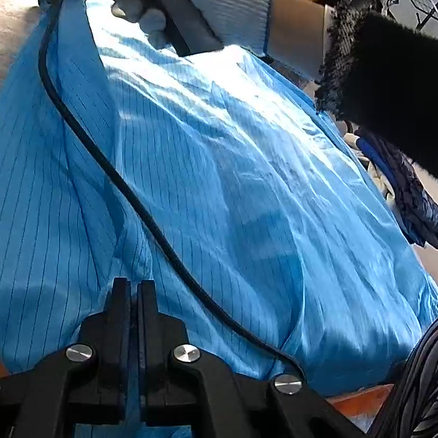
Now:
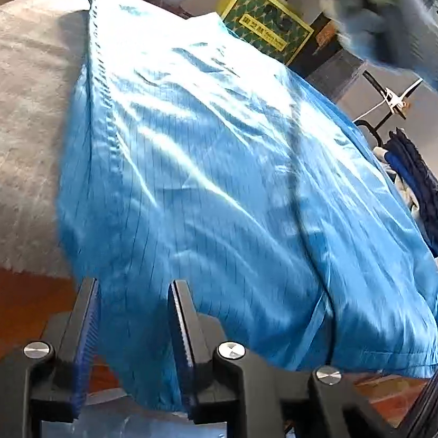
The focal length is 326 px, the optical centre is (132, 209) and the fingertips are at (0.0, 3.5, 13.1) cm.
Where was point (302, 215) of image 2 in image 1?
[271, 233]
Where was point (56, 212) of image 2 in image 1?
out of view
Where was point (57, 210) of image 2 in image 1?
out of view
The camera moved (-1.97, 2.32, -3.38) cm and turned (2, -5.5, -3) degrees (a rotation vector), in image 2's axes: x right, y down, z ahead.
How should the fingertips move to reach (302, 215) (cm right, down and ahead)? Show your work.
Match in image 1: (271, 233)
Lens distortion: significant, but it mostly cancels in the depth
With the camera's turn undone = (271, 233) rotated by (-2, 5.5, 3) degrees = (308, 254)
Disparity in y = 254 − 215 = 39 px
Pixels from centre = 254 − 209 = 45 px
Depth = (focal length × move down − pixels from centre × move ahead) ÷ disparity = (326 × 2.32 − 45 × (-3.38)) ÷ 39 = (756.32 − (-152.1)) ÷ 39 = 908.42 ÷ 39 = 23.3 cm
Right of the camera ≈ 13.4 cm
Down from the camera ≈ 0.5 cm
Offset = (right, down, depth) − fingertips = (13.4, 0.5, 23.3) − (0.0, 3.5, 13.1) = (13.4, -3.0, 10.2) cm
If I closed now, would that point be between the fingertips? no
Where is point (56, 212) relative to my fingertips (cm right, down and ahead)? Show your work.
Match in image 1: out of view, so can't triangulate
Depth by eye ≈ 15.2 cm
Right of the camera = (x − centre x) × depth ÷ focal length = (56 − 132) × 15.2 ÷ 326 = -3.5 cm
Down from the camera = (y − centre y) × depth ÷ focal length = (212 − 209) × 15.2 ÷ 326 = 0.1 cm
Offset = (right, down, depth) − fingertips = (-3.5, 0.1, 15.2) − (0.0, 3.5, 13.1) = (-3.5, -3.4, 2.1) cm
If I closed now, would that point be between the fingertips? no
